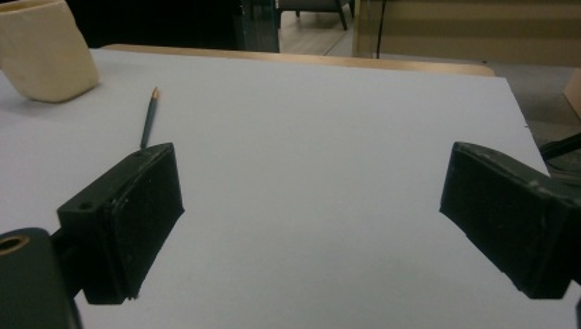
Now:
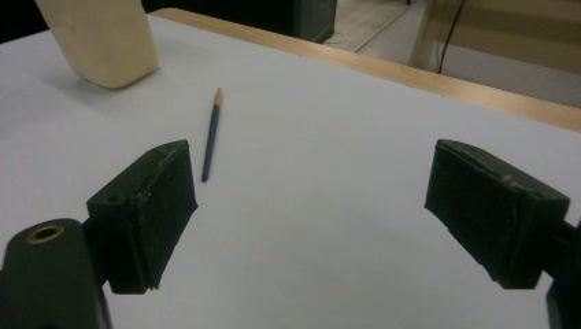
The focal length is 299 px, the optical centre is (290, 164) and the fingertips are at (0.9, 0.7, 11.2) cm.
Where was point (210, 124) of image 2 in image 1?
[146, 117]
